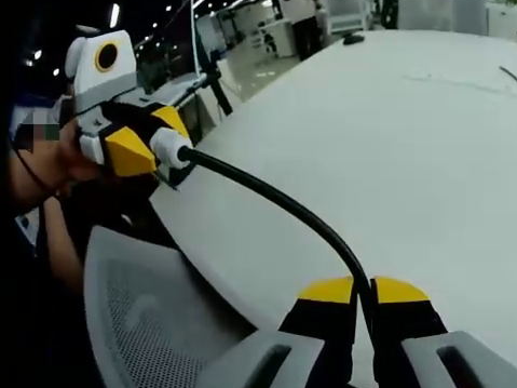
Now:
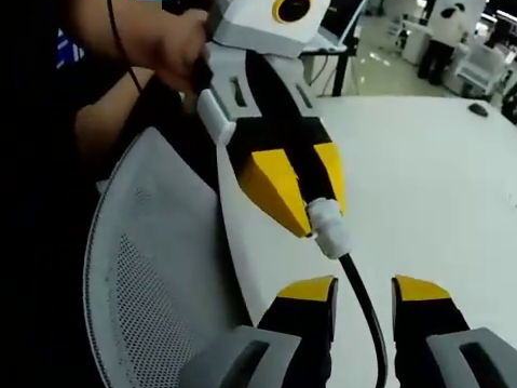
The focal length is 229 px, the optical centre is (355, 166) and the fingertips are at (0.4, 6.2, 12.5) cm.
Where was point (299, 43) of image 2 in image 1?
[129, 74]
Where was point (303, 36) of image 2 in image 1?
[128, 67]
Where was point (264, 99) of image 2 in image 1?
[114, 116]
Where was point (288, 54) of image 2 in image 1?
[127, 88]
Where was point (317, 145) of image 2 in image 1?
[154, 112]
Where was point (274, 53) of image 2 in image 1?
[117, 93]
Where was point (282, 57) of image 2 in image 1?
[124, 93]
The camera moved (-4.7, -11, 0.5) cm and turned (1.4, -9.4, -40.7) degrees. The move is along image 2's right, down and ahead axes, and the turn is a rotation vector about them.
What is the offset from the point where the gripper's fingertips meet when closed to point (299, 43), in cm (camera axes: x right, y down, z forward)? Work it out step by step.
Match in image 1: (129, 74)
Lens distortion: too large to triangulate
Estimated depth ≈ 14.4 cm
Right of the camera ≈ -4.0 cm
Down from the camera ≈ -8.8 cm
From the fingertips = (right, down, depth) − fingertips = (-4.0, -8.8, 14.4) − (0.4, 6.2, 12.5) = (-4.4, -15.0, 1.9) cm
Would closing now pinch that exact spot? no
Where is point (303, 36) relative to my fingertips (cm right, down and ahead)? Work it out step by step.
Match in image 1: (128, 67)
Lens distortion: too large to triangulate
Estimated depth ≈ 14.0 cm
Right of the camera ≈ -3.6 cm
Down from the camera ≈ -9.2 cm
From the fingertips = (right, down, depth) − fingertips = (-3.6, -9.2, 14.0) − (0.4, 6.2, 12.5) = (-4.0, -15.4, 1.5) cm
Would closing now pinch that exact spot? no
